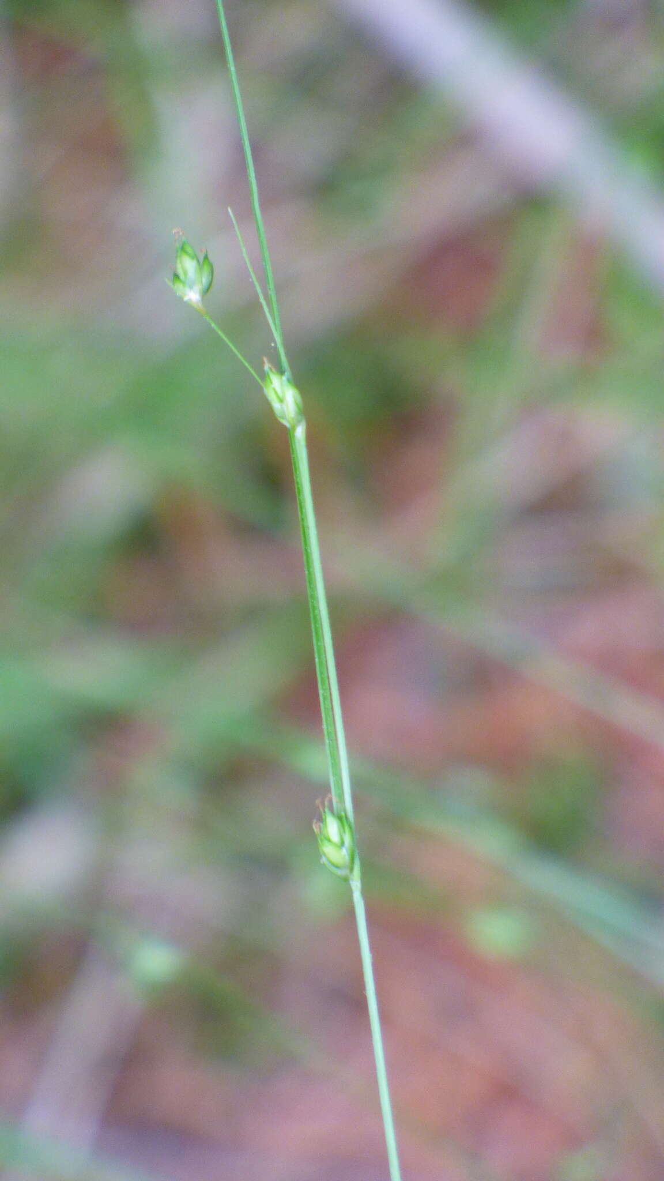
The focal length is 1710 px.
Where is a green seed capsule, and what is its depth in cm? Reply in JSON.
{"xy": [336, 841], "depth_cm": 12.6}
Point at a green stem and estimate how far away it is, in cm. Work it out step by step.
Pixel: (317, 616)
Edges: (295, 428), (349, 817)
Span in pixels = sqrt((349 - 295)**2 + (817 - 428)**2) = 393 px
Physical span ~ 2.8 cm
Depth = focal length * physical span / span in pixels = 1710 * 2.8 / 393 = 12.2 cm
